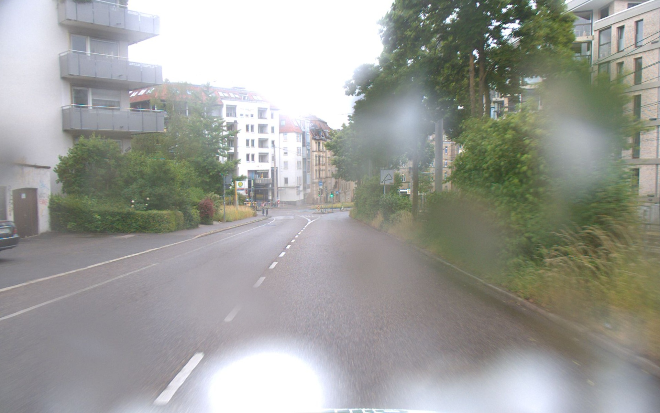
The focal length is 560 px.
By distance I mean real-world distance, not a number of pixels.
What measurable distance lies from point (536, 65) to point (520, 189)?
481 centimetres

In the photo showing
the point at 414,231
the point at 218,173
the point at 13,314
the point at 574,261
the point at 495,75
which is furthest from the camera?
the point at 218,173

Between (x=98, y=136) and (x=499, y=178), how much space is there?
28135mm

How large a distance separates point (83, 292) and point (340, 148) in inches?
1748

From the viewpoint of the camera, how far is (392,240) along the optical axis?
22.3m

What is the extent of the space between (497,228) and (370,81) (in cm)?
1471

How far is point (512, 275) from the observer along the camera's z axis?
30.8ft

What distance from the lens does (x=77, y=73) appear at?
30543 mm

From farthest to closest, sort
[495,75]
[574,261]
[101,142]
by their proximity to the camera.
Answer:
[101,142]
[495,75]
[574,261]

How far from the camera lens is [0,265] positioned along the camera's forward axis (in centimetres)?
1452

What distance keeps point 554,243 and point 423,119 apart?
60.4ft

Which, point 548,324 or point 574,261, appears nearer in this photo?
point 548,324

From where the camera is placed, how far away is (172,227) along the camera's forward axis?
28811 millimetres

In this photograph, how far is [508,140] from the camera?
30.5ft

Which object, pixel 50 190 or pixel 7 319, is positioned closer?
pixel 7 319

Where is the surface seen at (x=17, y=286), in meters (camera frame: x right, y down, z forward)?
(-6.42, 1.60, 11.20)

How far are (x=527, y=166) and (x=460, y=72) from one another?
8133 millimetres

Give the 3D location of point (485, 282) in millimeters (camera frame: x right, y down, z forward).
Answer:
(2771, 1398, 10259)

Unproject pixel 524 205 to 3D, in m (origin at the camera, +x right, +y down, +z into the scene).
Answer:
(3.26, 0.05, 9.59)

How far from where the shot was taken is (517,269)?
9.32 m

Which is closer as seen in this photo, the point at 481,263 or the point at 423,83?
the point at 481,263

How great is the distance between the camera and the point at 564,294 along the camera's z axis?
7445 millimetres

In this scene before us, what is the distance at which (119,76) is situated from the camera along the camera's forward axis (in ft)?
106
